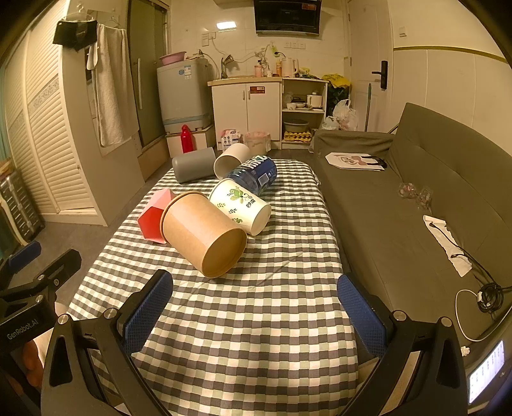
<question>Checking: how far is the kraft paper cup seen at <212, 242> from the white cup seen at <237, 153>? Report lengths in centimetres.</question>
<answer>around 27.4 centimetres</answer>
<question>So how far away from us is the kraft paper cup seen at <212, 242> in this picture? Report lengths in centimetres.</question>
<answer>around 19.9 centimetres</answer>
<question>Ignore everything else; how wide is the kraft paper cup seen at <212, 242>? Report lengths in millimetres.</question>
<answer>around 69 millimetres</answer>
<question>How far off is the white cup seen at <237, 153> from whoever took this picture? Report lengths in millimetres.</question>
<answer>around 420 millimetres</answer>
